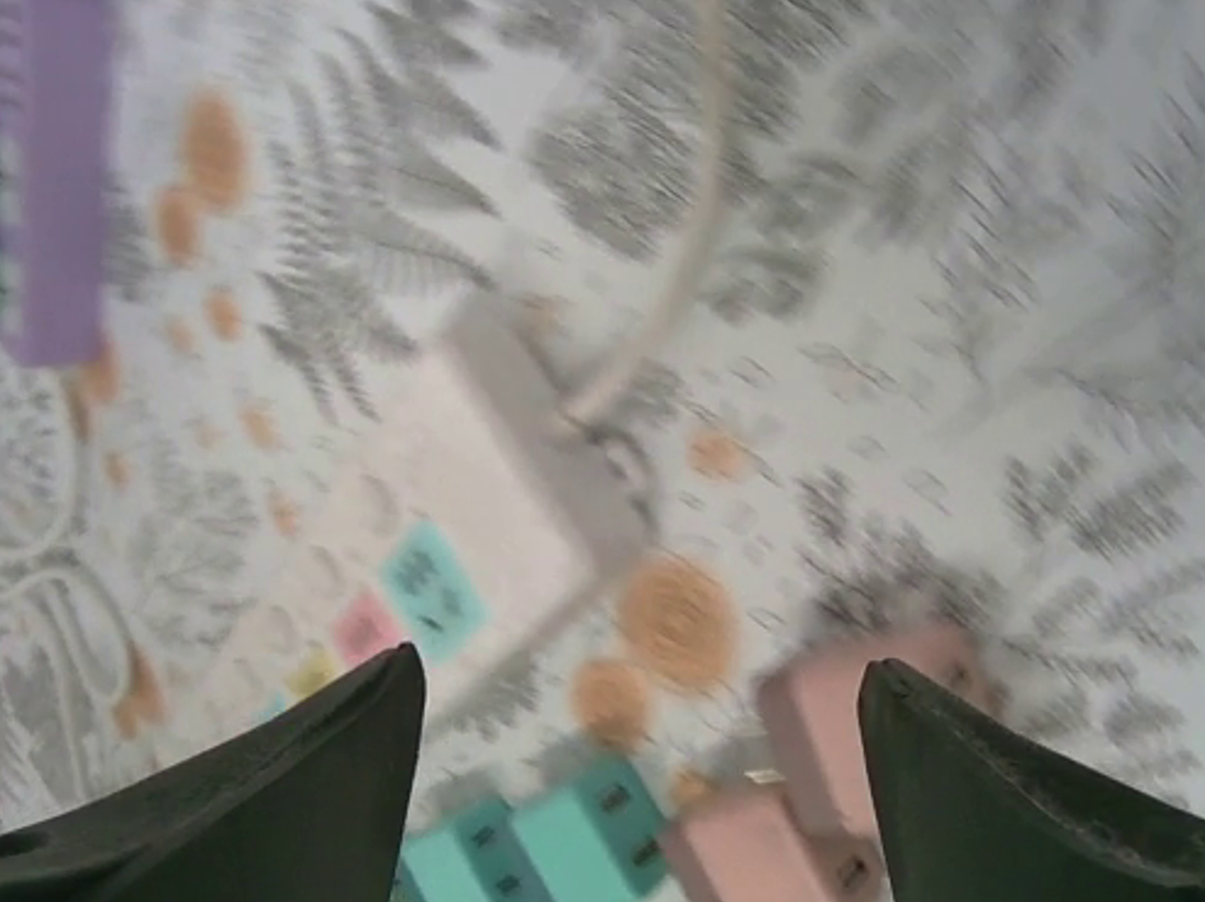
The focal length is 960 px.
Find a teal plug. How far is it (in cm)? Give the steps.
Location: (589, 834)
Opposite edges: (530, 884), (657, 807)
Apparent size = sqrt((657 - 530)**2 + (884 - 807)**2) = 149 px
Actual size ~ 4.6 cm
Distance from the camera = focal length * actual size / apparent size = 960 * 4.6 / 149 = 29.6 cm
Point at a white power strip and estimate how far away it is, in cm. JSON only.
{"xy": [469, 530], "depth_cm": 26.1}
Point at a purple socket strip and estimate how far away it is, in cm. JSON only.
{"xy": [42, 25], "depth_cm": 33.5}
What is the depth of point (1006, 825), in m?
0.088
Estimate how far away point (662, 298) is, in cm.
24.0
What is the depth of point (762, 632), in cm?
24.9
